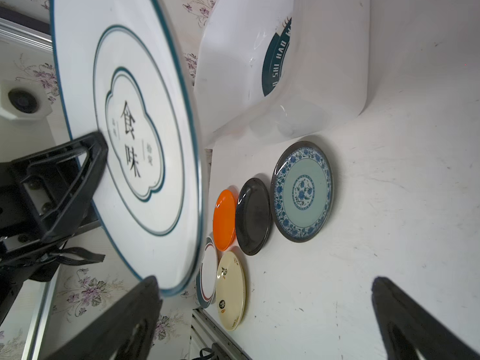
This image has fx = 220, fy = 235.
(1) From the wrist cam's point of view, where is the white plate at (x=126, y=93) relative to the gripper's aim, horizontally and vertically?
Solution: Left 3.2 in / up 2.5 in.
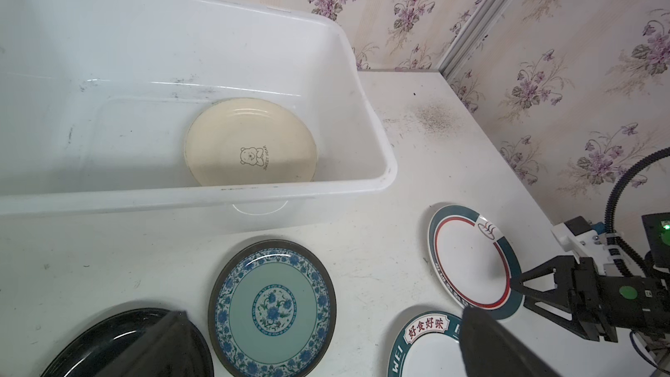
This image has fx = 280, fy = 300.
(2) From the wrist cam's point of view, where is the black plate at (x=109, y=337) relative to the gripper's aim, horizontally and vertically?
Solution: Left 8.4 in / down 6.9 in.
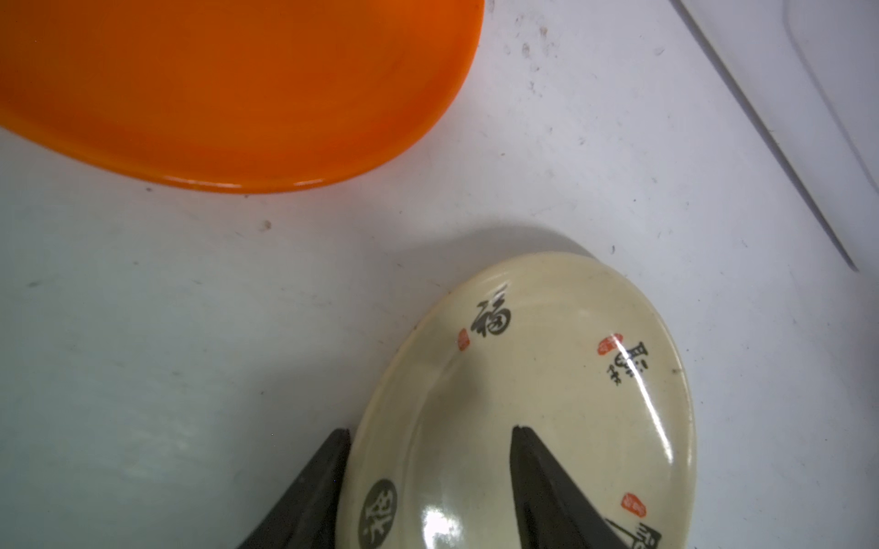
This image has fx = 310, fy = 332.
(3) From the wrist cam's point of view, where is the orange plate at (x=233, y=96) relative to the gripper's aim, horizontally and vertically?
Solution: Left 2.0 in / up 3.5 in.
